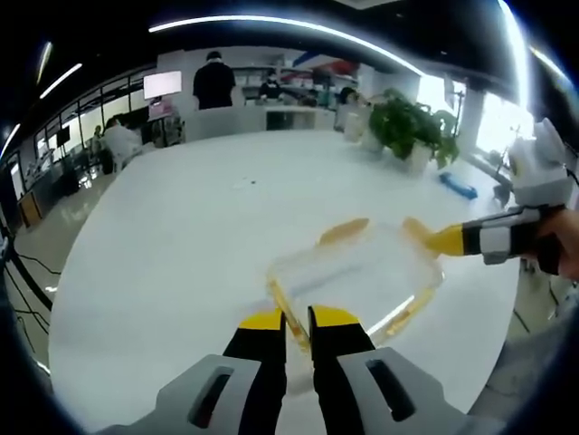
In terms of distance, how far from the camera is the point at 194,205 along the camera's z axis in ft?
1.176

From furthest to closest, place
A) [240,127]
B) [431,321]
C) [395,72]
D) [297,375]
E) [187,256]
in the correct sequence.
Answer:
1. [395,72]
2. [240,127]
3. [187,256]
4. [431,321]
5. [297,375]

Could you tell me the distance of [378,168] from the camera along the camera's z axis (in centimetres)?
59.4

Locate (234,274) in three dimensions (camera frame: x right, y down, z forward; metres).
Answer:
(-0.079, 0.073, 0.235)

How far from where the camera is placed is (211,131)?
2.778 feet

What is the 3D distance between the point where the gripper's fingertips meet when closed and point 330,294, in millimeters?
95

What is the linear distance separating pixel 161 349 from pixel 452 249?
1.064 feet

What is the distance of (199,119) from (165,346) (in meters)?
0.975

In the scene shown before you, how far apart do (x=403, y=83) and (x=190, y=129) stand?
234.44 inches

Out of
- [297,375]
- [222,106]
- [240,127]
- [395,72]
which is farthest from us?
[395,72]

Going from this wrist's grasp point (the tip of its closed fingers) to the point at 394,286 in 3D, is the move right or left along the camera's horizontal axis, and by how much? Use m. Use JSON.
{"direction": "right", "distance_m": 0.125}

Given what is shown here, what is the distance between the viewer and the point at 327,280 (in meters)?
0.218

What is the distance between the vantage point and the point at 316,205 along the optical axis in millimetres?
378

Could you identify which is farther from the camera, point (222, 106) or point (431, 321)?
point (222, 106)

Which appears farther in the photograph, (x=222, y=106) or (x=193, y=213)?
(x=222, y=106)

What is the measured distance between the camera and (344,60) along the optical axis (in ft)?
13.209

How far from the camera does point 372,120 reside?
23.21 inches

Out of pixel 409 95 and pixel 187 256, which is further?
pixel 409 95

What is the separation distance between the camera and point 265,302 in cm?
20.6

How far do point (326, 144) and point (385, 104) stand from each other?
326 millimetres

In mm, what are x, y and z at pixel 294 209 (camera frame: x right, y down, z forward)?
(-1, -16, 363)

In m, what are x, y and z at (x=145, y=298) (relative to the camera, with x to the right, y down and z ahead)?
(-0.199, 0.107, 0.180)

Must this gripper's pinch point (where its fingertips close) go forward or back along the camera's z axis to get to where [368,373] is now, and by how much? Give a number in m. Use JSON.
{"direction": "back", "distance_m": 0.080}

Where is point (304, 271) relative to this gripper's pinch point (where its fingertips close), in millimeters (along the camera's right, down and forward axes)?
(14, 15, 105)

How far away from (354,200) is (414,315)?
0.271 m

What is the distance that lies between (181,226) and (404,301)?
0.365m

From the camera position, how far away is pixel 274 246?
0.282 m
